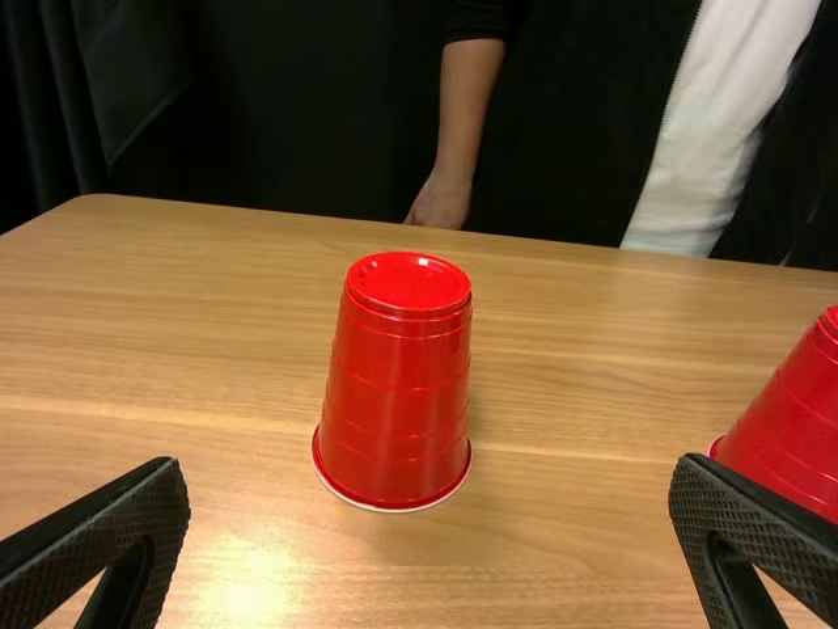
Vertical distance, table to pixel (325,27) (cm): 19
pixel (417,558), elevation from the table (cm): 0
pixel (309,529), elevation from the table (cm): 0
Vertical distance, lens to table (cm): 23
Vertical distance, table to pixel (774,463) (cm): 4
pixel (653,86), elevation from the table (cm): 18
